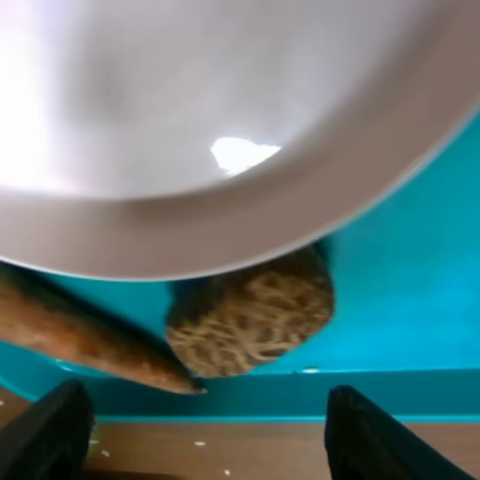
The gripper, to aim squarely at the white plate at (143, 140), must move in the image up.
